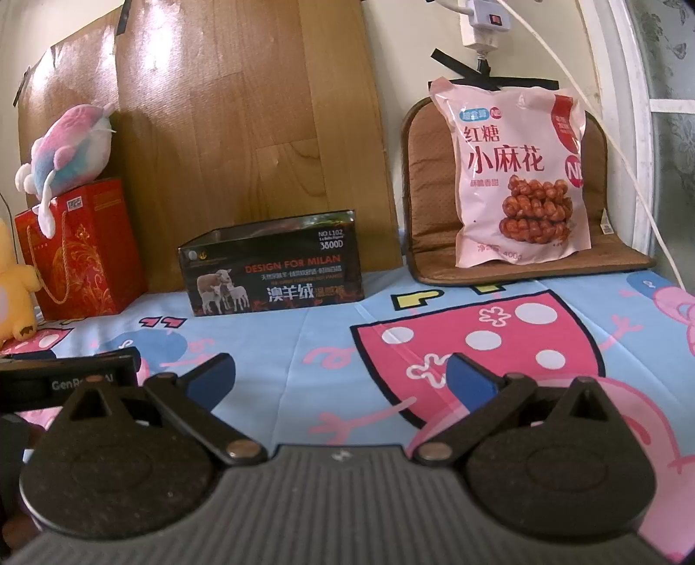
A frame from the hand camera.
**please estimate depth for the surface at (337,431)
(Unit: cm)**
About 17 centimetres from the camera.

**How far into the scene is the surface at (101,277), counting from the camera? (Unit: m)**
I'd say 0.37 metres.

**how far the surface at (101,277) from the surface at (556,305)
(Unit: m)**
Close to 0.54 metres.

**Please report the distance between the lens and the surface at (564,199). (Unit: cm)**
Roughly 31 centimetres.

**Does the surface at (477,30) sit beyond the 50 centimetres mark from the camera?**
nope

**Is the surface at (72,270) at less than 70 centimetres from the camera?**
yep

